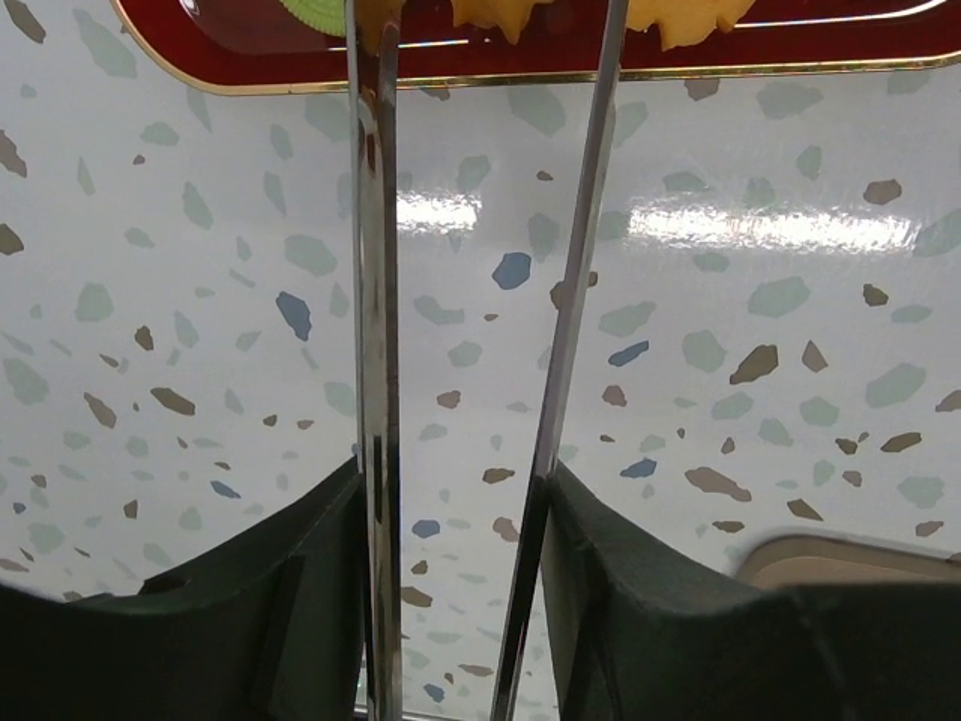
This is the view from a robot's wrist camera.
Checking alignment with the red tray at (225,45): does the arm go left or right? left
Looking down the gripper's axis, how far ahead of the tips is the red tray? Give it in cm. No need to be exact. 11
